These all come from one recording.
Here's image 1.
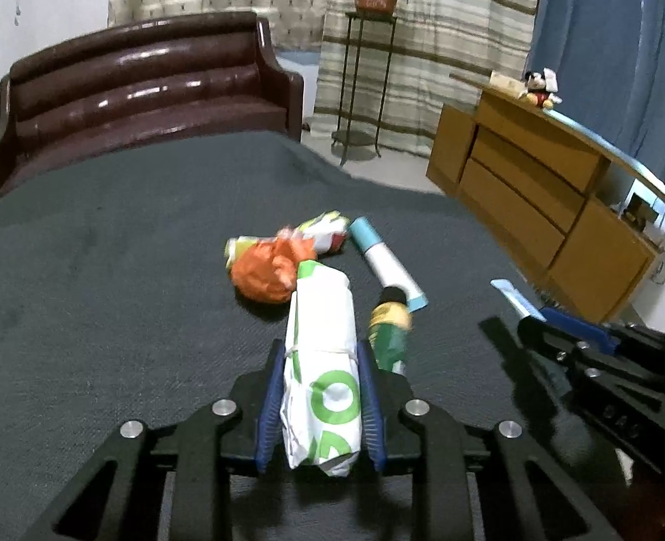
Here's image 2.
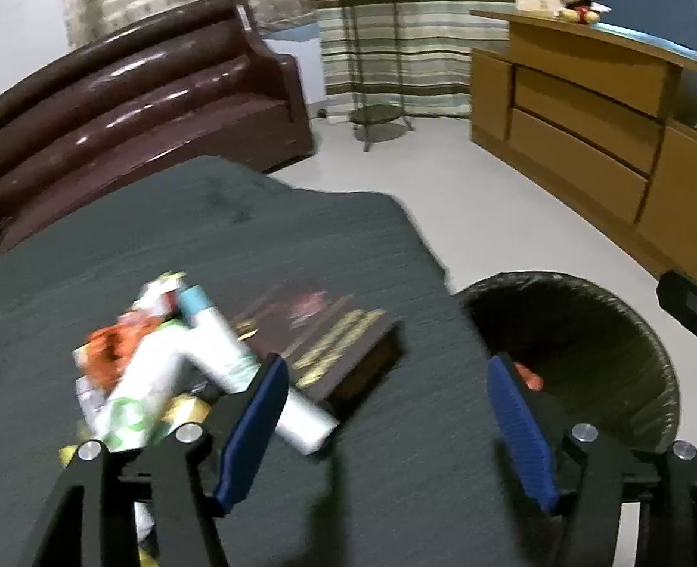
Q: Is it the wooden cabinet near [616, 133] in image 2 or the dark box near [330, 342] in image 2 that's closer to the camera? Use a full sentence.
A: The nearer to the camera, of the wooden cabinet near [616, 133] in image 2 and the dark box near [330, 342] in image 2, is the dark box.
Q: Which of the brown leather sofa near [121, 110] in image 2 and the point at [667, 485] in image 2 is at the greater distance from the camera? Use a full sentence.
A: In terms of distance to the camera, between the brown leather sofa near [121, 110] in image 2 and the point at [667, 485] in image 2 the larger belongs to the brown leather sofa near [121, 110] in image 2.
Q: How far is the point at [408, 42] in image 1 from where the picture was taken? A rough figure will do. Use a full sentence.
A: Measured from the camera, the point at [408, 42] in image 1 is 1.52 meters away.
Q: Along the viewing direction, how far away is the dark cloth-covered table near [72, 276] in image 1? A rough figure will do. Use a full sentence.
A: The dark cloth-covered table near [72, 276] in image 1 appears at a camera distance of 0.18 meters.
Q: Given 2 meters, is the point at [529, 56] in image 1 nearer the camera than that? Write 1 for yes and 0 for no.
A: 1
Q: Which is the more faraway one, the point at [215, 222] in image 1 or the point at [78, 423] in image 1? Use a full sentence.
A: For the point at [215, 222] in image 1 versus the point at [78, 423] in image 1, the deeper object is the point at [215, 222] in image 1.
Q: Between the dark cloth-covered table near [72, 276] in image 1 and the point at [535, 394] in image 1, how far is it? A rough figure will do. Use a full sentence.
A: The straight-line distance between the point at [535, 394] in image 1 and the dark cloth-covered table near [72, 276] in image 1 is 0.34 meters.
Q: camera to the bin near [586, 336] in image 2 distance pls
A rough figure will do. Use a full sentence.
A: Looking through the camera, the bin near [586, 336] in image 2 is about 0.32 meters away.
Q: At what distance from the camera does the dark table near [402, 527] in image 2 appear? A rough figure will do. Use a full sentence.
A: The z-distance from the camera to the dark table near [402, 527] in image 2 is 0.12 meters.
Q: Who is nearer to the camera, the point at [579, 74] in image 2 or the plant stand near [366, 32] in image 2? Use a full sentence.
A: Weighing the point at [579, 74] in image 2 against the plant stand near [366, 32] in image 2 for camera distance, the nearer is the point at [579, 74] in image 2.
